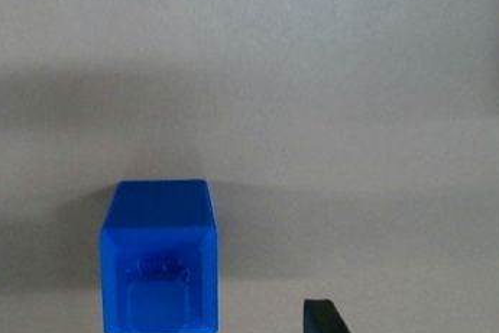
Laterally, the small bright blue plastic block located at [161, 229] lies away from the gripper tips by 0.3 cm to the right.
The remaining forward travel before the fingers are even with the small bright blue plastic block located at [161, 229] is 6.4 cm.
